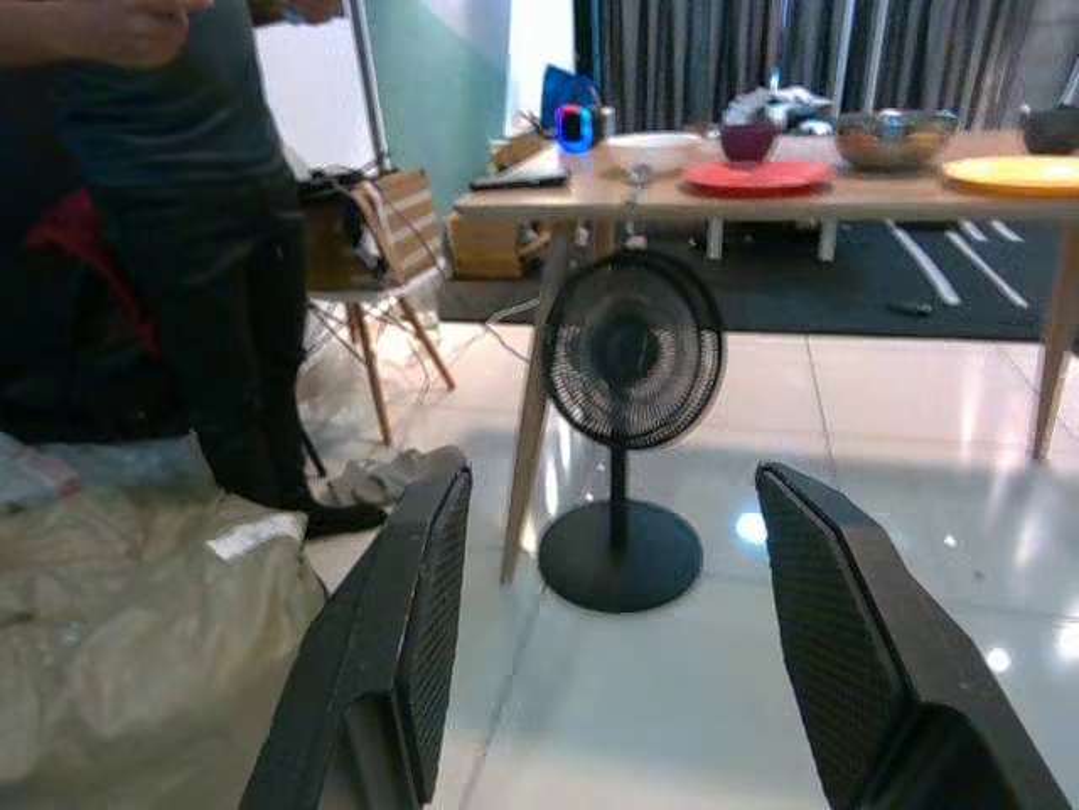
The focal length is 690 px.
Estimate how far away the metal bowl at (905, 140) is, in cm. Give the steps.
Physical span ~ 14.3 cm
Opposite edges: (837, 140), (948, 140)
Span in the image = 948 - 837 = 111 px
Distance from the camera = focal length * physical span / span in the image = 690 * 14.3 / 111 = 88.9 cm
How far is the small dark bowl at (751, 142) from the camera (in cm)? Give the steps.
Physical span ~ 7.3 cm
Opposite edges: (722, 145), (774, 141)
Span in the image = sqrt((774 - 722)**2 + (145 - 141)**2) = 52 px
Distance from the camera = focal length * physical span / span in the image = 690 * 7.3 / 52 = 96.9 cm
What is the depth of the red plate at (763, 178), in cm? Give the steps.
Physical span ~ 18.9 cm
Opposite edges: (683, 178), (830, 178)
Span in the image = 830 - 683 = 147 px
Distance from the camera = focal length * physical span / span in the image = 690 * 18.9 / 147 = 88.7 cm
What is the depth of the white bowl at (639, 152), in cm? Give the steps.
Physical span ~ 14.2 cm
Opposite edges: (607, 152), (698, 152)
Span in the image = 698 - 607 = 91 px
Distance from the camera = focal length * physical span / span in the image = 690 * 14.2 / 91 = 107.7 cm
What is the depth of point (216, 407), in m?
1.06
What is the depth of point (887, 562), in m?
0.08
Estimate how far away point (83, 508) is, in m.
0.95
